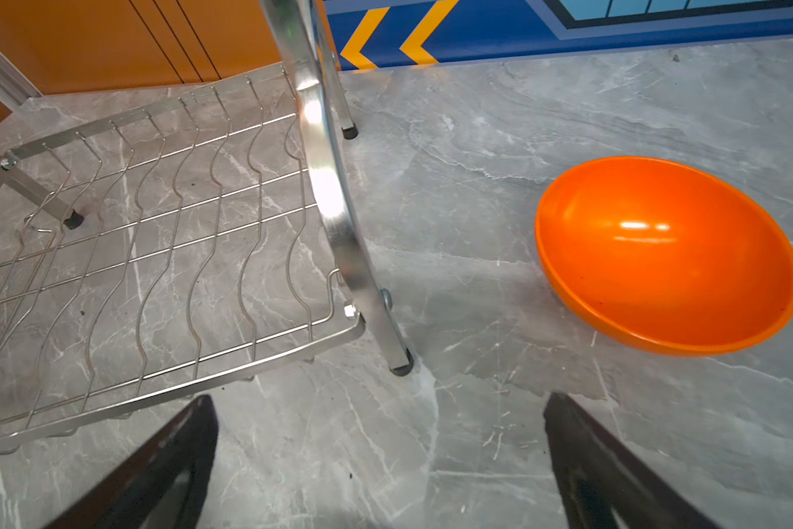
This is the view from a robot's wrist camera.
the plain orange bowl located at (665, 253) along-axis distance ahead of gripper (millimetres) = 114
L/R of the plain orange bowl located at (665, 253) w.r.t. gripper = right
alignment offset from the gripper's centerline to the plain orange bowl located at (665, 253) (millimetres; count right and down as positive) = (177, 27)
